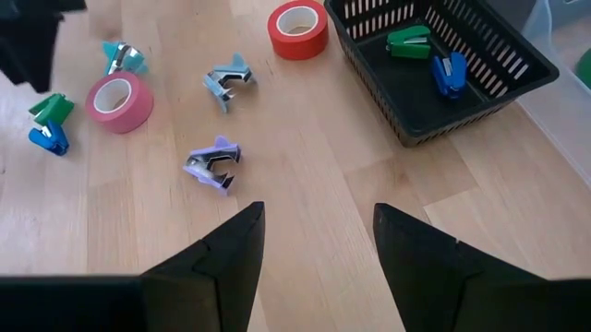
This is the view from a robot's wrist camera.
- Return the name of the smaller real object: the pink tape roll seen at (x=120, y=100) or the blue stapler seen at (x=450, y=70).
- The blue stapler.
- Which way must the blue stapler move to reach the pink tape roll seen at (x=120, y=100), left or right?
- Left.
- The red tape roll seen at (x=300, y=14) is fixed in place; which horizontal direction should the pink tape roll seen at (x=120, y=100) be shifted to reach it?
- Right.
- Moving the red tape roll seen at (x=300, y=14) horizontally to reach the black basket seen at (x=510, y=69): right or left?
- Right.
